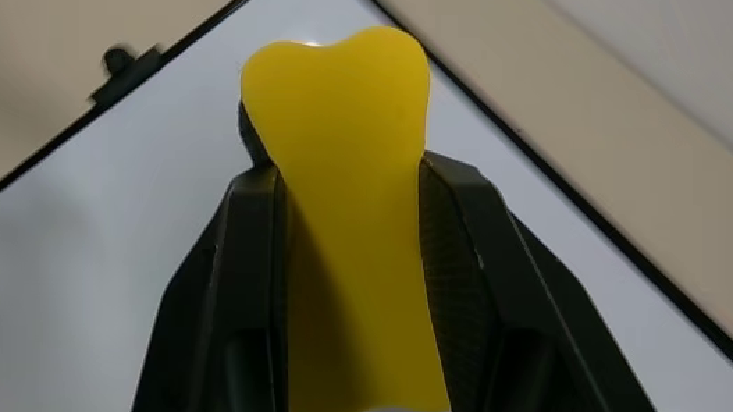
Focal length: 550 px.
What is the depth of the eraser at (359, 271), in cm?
9.5
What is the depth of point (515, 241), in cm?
6.9
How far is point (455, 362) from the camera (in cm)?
7.4
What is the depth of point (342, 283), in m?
0.094
